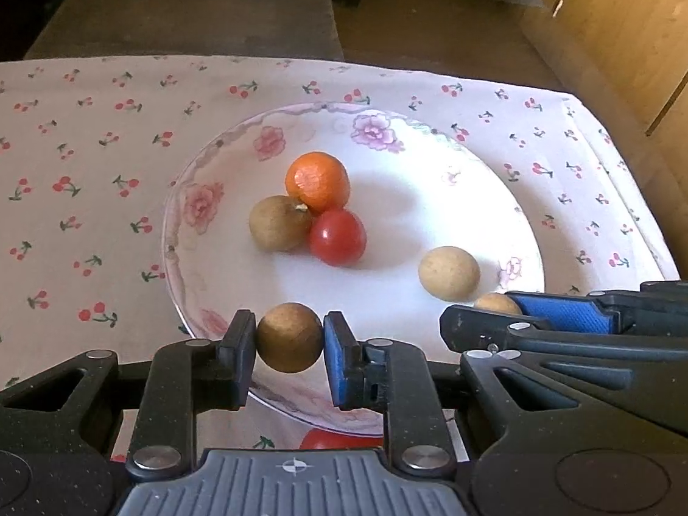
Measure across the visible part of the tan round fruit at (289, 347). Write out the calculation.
True size ≈ 2.3 cm
Endpoints: (289, 303), (289, 372)
Apparent size = 372 - 303 = 69 px
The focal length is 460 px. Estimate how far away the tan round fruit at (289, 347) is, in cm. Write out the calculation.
Distance = focal length * true size / apparent size = 460 * 2.3 / 69 = 15.3 cm
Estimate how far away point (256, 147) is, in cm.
24.8
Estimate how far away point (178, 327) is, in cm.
20.3
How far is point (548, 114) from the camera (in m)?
0.34
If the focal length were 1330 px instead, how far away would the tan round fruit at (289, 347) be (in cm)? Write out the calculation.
Distance = focal length * true size / apparent size = 1330 * 2.3 / 69 = 44.3 cm
